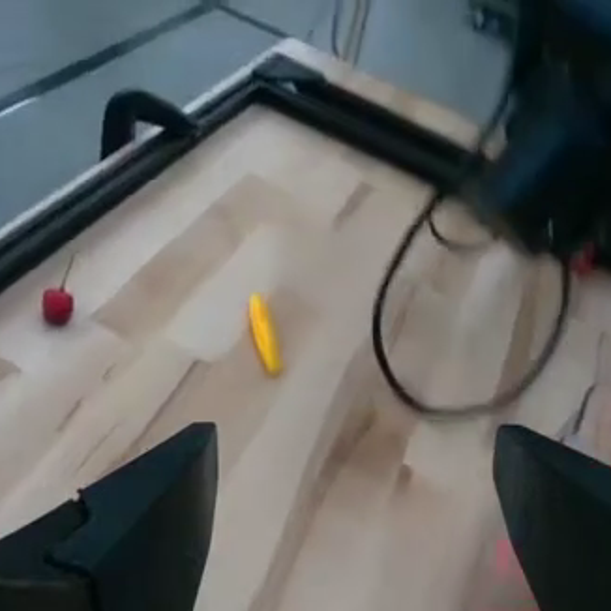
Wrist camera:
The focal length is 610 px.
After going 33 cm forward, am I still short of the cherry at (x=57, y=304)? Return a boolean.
false
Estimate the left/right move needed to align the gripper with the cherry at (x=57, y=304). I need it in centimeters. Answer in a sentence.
Lining my fingers up with the cherry at (x=57, y=304) takes a sideways move of 16.2 cm left.
